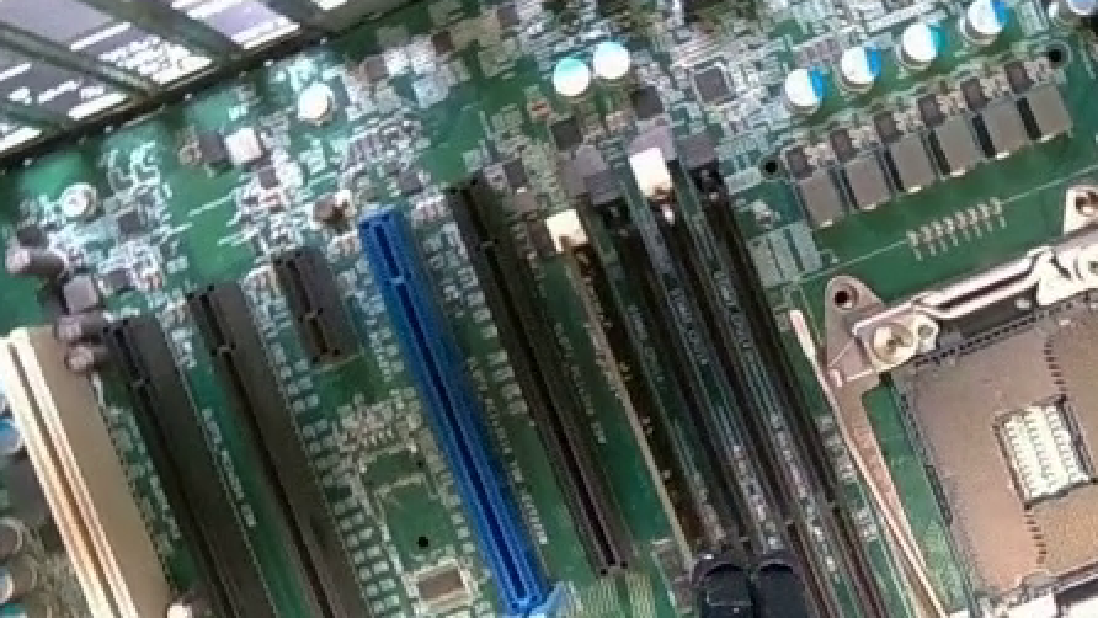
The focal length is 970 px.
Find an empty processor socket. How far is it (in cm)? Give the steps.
Pixel: (1045, 459)
Opposite edges: (997, 333), (1092, 578)
Span in the image = √((1092 − 997)² + (578 − 333)²) = 263 px
Physical span ≈ 5.7 cm
Depth = focal length × physical span / span in the image = 970 × 5.7 / 263 = 21.0 cm
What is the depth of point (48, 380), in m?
0.203
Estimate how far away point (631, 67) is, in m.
0.212
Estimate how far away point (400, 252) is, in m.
0.206
